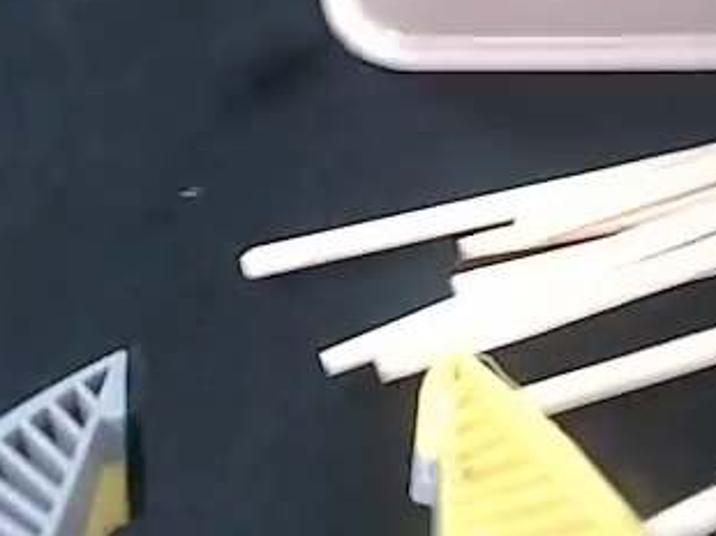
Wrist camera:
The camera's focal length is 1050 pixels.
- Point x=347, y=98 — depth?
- 20.9 cm
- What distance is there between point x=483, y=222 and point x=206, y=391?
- 5.9 cm
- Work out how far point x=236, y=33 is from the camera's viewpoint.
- 21.5 cm
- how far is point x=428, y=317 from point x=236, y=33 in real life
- 7.2 cm
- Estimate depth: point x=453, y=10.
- 20.1 cm
